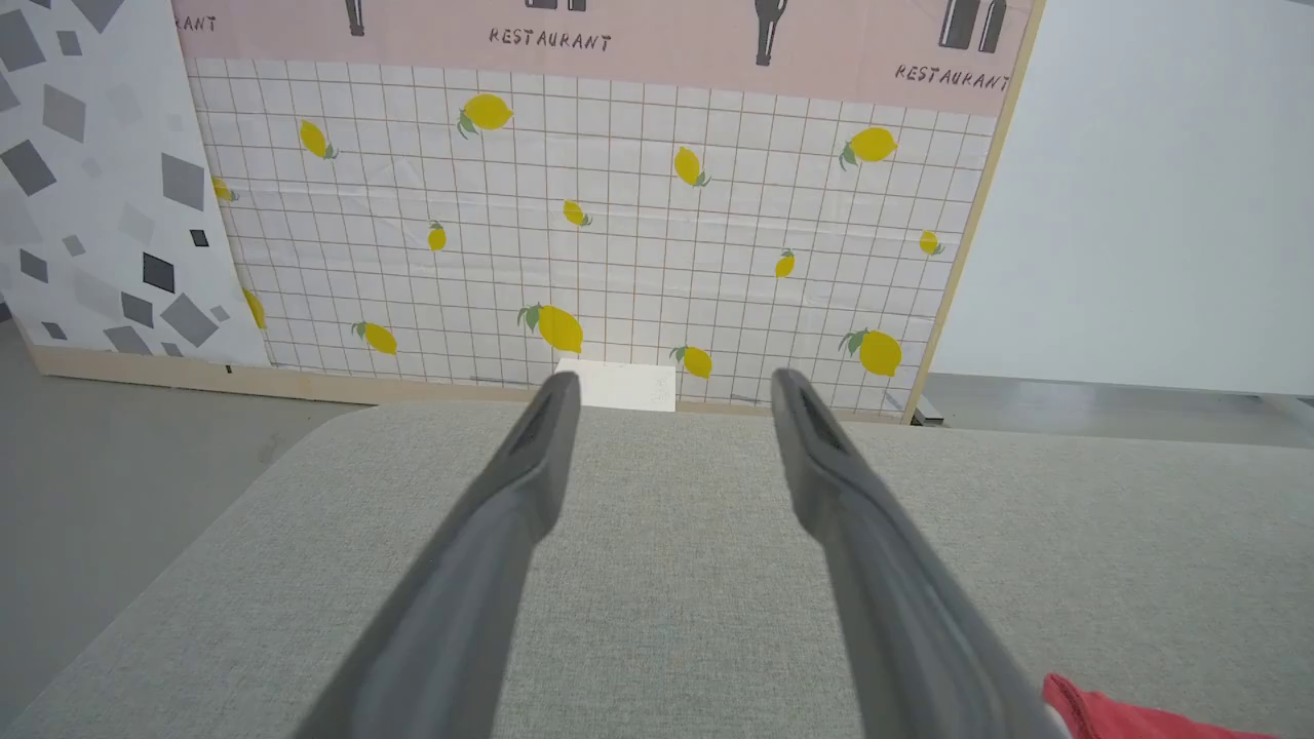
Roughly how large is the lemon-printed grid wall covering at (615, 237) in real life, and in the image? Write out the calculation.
True size: about 125.7 cm
Edges: (224, 207), (951, 264)
Size in the image = sqrt((951 - 224)^2 + (264 - 207)^2) = 729 px
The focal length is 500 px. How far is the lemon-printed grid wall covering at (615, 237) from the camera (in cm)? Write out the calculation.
Depth = focal length * true size / size in the image = 500 * 125.7 / 729 = 86.2 cm
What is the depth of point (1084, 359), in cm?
113.2
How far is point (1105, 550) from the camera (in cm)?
30.5
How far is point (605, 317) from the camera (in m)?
0.92
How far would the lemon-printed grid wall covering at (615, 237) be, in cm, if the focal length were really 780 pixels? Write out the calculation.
Depth = focal length * true size / size in the image = 780 * 125.7 / 729 = 134.5 cm
